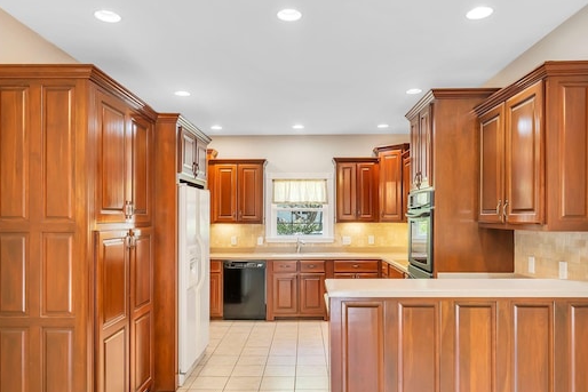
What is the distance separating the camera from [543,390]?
2.36 meters

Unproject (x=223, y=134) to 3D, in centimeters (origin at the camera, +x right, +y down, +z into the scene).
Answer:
(-106, -93, 635)

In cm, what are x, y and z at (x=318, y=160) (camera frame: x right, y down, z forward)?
(38, -54, 644)

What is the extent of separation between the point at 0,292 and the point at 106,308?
0.57 m

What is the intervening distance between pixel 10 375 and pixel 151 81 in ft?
8.68

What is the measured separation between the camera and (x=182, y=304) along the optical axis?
352 cm

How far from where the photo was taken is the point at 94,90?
8.04ft

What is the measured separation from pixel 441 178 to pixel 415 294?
1396 millimetres

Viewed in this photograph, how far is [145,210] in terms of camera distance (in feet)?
10.6

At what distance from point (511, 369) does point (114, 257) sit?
8.24 ft

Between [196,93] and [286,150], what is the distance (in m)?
2.37

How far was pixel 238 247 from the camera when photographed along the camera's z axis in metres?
6.38

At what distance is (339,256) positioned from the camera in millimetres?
5769

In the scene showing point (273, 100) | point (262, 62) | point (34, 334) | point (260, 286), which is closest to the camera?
point (34, 334)

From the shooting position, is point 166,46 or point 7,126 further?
point 166,46

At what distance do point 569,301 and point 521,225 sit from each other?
1.93 ft

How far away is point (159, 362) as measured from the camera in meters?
3.41

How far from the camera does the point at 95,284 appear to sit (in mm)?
2445

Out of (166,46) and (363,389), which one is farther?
(166,46)

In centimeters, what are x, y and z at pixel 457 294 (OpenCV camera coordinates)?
(93, 56, 236)

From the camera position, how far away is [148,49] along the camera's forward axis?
10.5 ft

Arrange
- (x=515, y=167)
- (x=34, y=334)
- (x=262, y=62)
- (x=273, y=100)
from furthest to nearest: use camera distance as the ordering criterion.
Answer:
1. (x=273, y=100)
2. (x=262, y=62)
3. (x=515, y=167)
4. (x=34, y=334)
